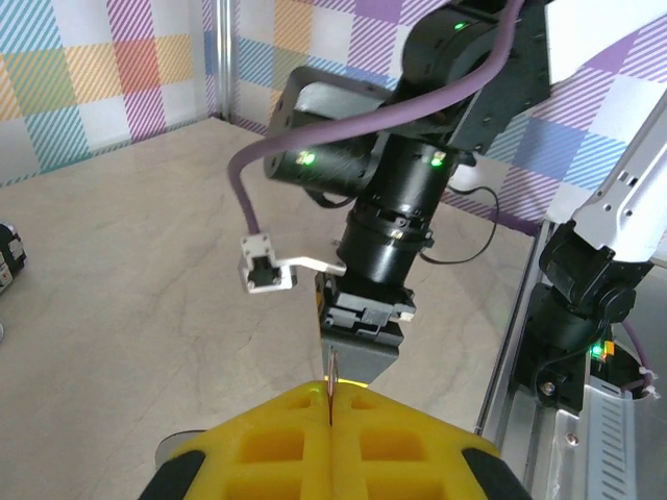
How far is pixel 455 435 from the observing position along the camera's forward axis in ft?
0.222

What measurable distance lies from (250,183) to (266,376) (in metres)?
0.391

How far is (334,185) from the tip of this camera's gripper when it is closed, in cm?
17.2

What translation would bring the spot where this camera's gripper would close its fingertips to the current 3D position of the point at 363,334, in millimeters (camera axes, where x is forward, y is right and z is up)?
(197, 24, -24)

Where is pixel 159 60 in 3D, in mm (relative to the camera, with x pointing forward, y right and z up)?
(788, -326, 370)

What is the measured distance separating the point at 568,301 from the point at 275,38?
0.744m

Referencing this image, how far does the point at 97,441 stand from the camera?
1.082 ft

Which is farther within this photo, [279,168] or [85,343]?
[85,343]

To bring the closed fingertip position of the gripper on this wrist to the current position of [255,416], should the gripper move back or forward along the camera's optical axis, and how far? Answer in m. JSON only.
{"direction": "back", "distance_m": 0.018}

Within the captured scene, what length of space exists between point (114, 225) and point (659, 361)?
713 mm

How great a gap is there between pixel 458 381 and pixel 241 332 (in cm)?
23.4

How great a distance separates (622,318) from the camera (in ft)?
1.326

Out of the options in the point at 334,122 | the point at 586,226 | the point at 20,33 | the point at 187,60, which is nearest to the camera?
the point at 334,122

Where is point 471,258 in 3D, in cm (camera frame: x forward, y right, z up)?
(60.6, 21.3, -1.1)

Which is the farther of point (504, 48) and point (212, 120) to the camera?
point (212, 120)

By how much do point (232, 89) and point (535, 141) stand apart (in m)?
0.655

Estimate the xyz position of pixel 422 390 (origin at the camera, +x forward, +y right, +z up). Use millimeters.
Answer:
(411, 96, -140)

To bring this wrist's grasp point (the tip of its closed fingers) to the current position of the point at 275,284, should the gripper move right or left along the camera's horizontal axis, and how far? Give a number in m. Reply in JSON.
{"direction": "left", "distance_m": 0.038}

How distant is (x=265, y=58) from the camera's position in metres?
0.880

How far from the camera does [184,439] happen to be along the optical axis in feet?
1.115

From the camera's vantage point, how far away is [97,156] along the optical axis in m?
0.742

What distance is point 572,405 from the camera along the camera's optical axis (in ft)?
1.334

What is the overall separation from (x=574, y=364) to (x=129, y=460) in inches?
17.81

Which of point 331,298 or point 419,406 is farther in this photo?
point 419,406

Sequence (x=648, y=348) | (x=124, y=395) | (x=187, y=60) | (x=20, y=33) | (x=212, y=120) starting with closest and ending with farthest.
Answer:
(x=124, y=395)
(x=648, y=348)
(x=20, y=33)
(x=187, y=60)
(x=212, y=120)

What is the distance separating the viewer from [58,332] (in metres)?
0.407

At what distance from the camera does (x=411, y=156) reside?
0.812 ft
